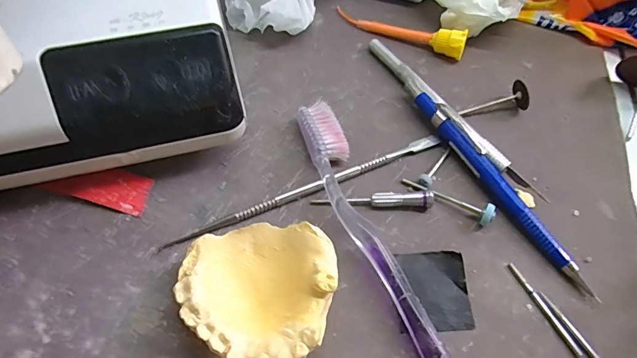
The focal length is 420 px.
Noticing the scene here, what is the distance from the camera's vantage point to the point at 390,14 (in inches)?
11.54

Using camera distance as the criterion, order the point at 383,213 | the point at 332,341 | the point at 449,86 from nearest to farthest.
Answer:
the point at 332,341 → the point at 383,213 → the point at 449,86

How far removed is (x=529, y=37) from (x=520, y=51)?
1.7 centimetres

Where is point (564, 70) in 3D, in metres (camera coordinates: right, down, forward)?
(0.153, -0.068, 0.264)

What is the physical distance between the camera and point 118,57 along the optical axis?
17.4 cm

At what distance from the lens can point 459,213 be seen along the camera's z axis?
0.692 feet

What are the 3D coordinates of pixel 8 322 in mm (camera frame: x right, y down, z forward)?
(-130, 60, 179)

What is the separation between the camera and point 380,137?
23.6 cm

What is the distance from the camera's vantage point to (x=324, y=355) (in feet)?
0.57

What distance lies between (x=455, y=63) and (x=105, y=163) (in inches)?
8.18

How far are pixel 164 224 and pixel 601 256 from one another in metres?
0.21

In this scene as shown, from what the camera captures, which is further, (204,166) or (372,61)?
(372,61)

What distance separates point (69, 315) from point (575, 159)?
0.26 meters

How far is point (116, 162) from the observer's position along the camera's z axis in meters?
0.20

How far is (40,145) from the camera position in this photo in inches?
7.02

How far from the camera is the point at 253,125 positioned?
0.777 feet

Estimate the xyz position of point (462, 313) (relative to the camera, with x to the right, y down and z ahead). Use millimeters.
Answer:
(62, 58, 184)

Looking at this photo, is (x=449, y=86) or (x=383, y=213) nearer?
(x=383, y=213)

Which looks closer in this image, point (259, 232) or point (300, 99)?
point (259, 232)

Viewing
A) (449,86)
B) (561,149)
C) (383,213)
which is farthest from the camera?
(449,86)

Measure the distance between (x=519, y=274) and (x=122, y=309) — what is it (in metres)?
0.18

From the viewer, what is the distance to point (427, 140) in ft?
0.76

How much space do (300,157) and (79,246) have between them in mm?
114
